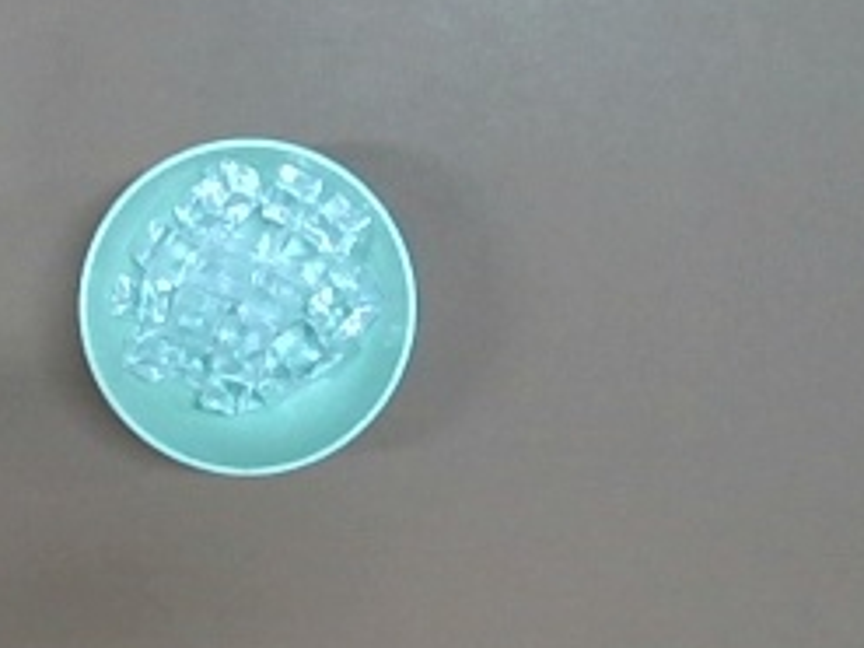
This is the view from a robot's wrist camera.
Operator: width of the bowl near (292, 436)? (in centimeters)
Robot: 13.6
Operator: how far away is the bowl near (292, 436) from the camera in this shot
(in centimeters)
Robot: 56.6
